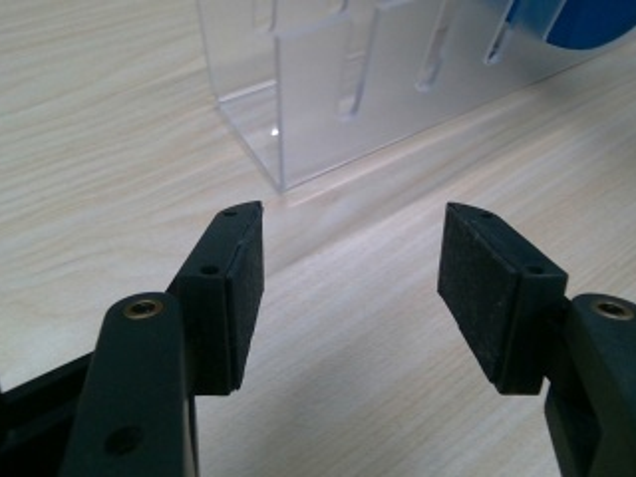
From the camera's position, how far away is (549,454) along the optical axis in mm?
125

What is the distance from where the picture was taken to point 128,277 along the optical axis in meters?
0.155

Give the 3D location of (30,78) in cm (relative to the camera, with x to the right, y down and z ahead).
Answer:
(-14.4, -8.0, 21.8)

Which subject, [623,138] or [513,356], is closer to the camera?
[513,356]

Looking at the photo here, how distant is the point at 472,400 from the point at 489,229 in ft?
0.219

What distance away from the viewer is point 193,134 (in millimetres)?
199

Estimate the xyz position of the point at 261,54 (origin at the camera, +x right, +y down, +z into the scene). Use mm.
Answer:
(-27, -87, 205)

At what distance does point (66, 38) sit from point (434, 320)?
0.796 feet

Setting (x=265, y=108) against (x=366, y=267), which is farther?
(x=265, y=108)

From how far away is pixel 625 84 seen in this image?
0.761 ft

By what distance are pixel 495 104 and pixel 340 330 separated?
0.149 meters

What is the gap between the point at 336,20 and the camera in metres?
0.130

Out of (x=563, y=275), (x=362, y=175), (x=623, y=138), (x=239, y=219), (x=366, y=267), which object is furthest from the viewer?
(x=623, y=138)

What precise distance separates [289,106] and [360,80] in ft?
0.094

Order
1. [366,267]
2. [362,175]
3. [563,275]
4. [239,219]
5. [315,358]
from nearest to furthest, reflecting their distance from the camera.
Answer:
1. [563,275]
2. [239,219]
3. [315,358]
4. [366,267]
5. [362,175]

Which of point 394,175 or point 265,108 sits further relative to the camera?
point 265,108

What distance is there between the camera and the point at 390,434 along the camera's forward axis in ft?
0.417

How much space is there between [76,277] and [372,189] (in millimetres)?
118

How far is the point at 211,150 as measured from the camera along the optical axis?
19.3 centimetres

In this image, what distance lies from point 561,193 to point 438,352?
9.8cm

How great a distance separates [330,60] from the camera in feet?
0.458

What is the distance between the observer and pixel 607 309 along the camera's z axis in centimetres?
7.2

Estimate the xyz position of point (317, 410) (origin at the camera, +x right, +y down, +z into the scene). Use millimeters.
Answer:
(0, 52, 131)
